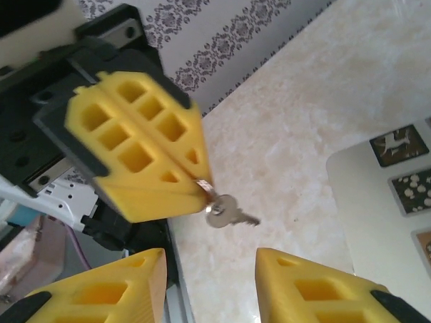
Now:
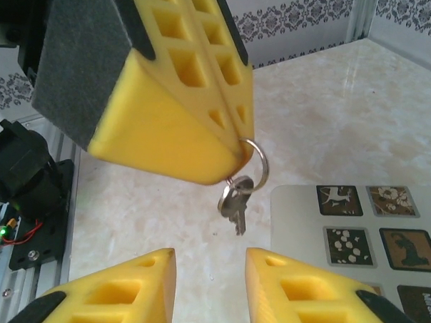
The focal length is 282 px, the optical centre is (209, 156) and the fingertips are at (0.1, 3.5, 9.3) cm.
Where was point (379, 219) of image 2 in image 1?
out of view
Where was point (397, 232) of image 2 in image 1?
out of view
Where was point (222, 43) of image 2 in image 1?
[163, 108]
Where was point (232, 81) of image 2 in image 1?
[180, 132]
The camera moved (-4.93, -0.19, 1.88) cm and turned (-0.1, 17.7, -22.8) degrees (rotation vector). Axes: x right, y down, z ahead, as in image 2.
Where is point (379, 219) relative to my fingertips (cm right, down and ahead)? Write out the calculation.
Same point in image 1: out of view, so can't triangulate
Depth ≈ 25.8 cm
Right of the camera ≈ 15.8 cm
Down from the camera ≈ 5.9 cm
Offset = (right, down, depth) - fingertips = (15.8, 5.9, 25.8) - (0.1, 3.5, 9.3) = (15.7, 2.4, 16.5) cm
Is that point where the fingertips would close? no
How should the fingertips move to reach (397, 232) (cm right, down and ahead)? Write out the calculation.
Same point in image 1: out of view, so can't triangulate
Depth ≈ 24.8 cm
Right of the camera ≈ 16.8 cm
Down from the camera ≈ 6.8 cm
Offset = (right, down, depth) - fingertips = (16.8, 6.8, 24.8) - (0.1, 3.5, 9.3) = (16.7, 3.3, 15.5) cm
Is that point where the fingertips would close? no
